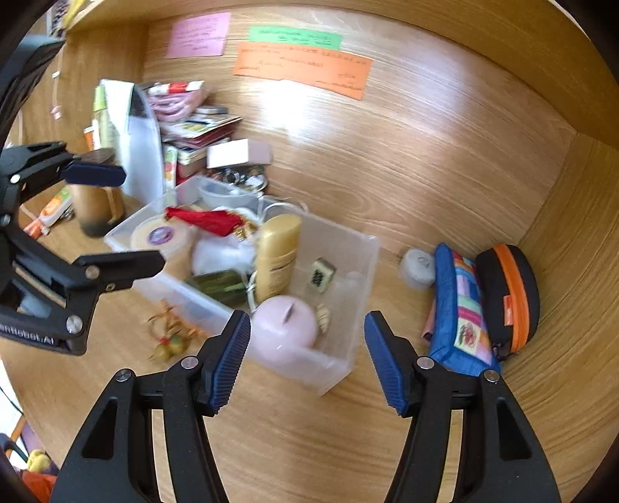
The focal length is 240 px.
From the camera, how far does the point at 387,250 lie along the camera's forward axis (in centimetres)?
38.0

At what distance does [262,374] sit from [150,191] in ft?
1.062

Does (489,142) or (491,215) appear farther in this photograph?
(491,215)

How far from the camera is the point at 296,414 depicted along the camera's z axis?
0.587 feet

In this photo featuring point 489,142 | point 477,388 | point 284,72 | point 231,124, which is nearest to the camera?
point 477,388

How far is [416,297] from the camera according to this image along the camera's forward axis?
317 mm

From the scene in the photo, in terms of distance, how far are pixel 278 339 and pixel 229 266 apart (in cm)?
12.0

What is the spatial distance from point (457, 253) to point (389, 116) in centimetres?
21.7

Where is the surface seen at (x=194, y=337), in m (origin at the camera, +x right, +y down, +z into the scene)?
(-0.110, 0.079, 0.207)

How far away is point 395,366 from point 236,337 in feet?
0.210

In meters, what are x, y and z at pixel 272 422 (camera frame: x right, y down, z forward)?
(-0.029, 0.142, 0.169)

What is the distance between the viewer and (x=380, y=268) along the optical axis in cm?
34.7

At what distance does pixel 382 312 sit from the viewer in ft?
0.938

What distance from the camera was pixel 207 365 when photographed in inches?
2.83

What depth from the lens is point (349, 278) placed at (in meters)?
0.297

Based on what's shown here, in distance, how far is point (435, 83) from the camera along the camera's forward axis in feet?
0.684

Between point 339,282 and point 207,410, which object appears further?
point 339,282

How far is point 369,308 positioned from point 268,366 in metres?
0.147

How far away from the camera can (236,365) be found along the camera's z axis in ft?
0.293

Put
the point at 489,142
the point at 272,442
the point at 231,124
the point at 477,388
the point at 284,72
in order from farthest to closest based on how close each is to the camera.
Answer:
the point at 231,124 > the point at 284,72 > the point at 489,142 > the point at 272,442 > the point at 477,388

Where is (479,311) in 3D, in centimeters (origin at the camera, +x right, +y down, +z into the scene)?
(20.7, 6.5, 22.7)

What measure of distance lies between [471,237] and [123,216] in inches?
21.93

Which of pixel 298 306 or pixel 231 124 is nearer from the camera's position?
pixel 298 306
